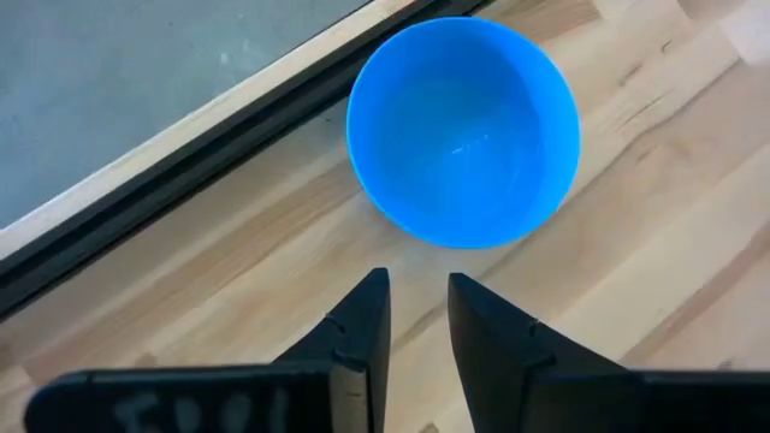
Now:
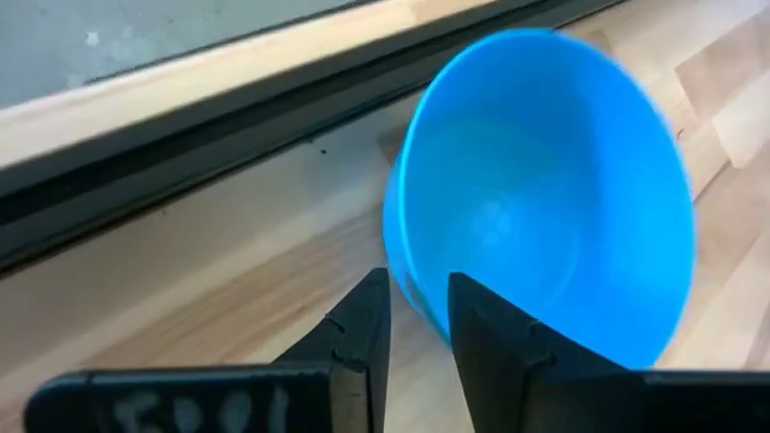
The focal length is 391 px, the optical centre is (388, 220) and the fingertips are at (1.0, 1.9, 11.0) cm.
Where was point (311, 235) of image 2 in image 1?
[315, 176]
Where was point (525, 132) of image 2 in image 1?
[466, 82]
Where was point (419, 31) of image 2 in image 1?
[382, 24]
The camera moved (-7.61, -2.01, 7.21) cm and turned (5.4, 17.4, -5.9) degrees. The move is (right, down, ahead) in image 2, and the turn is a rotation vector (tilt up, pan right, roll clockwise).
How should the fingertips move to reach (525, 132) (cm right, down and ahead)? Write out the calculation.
Same point in image 1: (466, 82)
Lens distortion: small
Without the rotation = (466, 82) rotated by (-5.4, -17.4, 5.9) degrees = (357, 127)
Disparity in x = 357 − 525 = -168 px
Pixels from centre = 357 − 388 = -31 px
Depth = (focal length × move right − pixels from centre × move ahead) ÷ disparity = (391 × (-7.61) − (-31) × 7.21) ÷ (-168) = (-2975.51 − (-223.51)) ÷ (-168) = -2752 ÷ (-168) = 16.4 cm
Right of the camera = (x − centre x) × depth ÷ focal length = (525 − 388) × 16.4 ÷ 391 = 5.7 cm
Down from the camera = (y − centre y) × depth ÷ focal length = (132 − 220) × 16.4 ÷ 391 = -3.7 cm
Offset = (right, down, depth) − fingertips = (5.7, -3.7, 16.4) − (1.0, 1.9, 11.0) = (4.7, -5.6, 5.4) cm
Between the fingers? no
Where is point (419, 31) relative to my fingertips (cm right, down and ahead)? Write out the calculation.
Same point in image 1: (382, 24)
Lens distortion: small
Without the rotation = (382, 24) rotated by (-5.4, -17.4, 5.9) degrees = (281, 55)
Disparity in x = 281 − 419 = -138 px
Pixels from centre = 281 − 388 = -107 px
Depth = (focal length × move right − pixels from centre × move ahead) ÷ disparity = (391 × (-7.61) − (-107) × 7.21) ÷ (-138) = (-2975.51 − (-771.47)) ÷ (-138) = -2204.04 ÷ (-138) = 16.0 cm
Right of the camera = (x − centre x) × depth ÷ focal length = (419 − 388) × 16.0 ÷ 391 = 1.3 cm
Down from the camera = (y − centre y) × depth ÷ focal length = (31 − 220) × 16.0 ÷ 391 = -7.7 cm
Offset = (right, down, depth) − fingertips = (1.3, -7.7, 16.0) − (1.0, 1.9, 11.0) = (0.3, -9.6, 5.0) cm
Between the fingers? no
